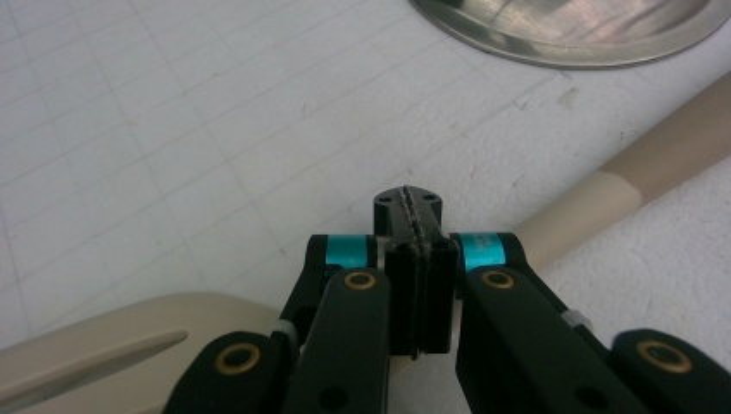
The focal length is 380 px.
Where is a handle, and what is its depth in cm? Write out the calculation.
Pixel: (656, 147)
Endpoints: (619, 154), (652, 200)
Size in pixels = √((652 − 619)² + (200 − 154)²) = 57 px
Physical size ≈ 1.6 cm
Distance = focal length × physical size ÷ size in pixels = 380 × 1.6 ÷ 57 = 10.7 cm
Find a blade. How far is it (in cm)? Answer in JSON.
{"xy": [104, 344], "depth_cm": 8.7}
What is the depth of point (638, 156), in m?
0.112
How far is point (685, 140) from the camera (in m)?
0.110
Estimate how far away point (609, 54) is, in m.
0.137
